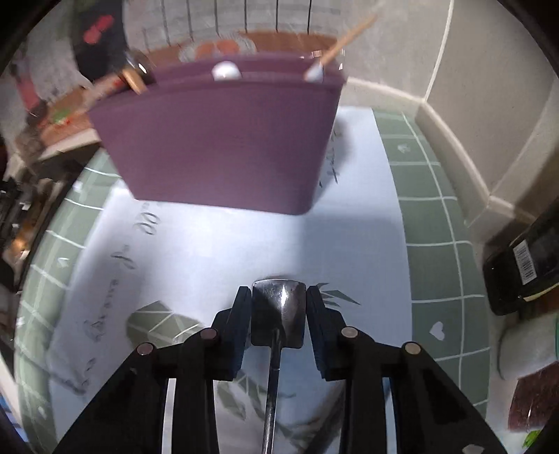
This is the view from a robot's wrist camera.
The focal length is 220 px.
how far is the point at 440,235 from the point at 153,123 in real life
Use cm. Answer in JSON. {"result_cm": 23.7}
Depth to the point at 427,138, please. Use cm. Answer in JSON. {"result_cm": 21.4}
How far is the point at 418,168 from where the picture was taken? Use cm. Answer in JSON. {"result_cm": 18.8}
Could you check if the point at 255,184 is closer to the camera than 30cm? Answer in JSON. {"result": true}
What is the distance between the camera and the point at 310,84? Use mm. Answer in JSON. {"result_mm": 81}
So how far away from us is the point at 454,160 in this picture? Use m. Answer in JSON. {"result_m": 0.167}
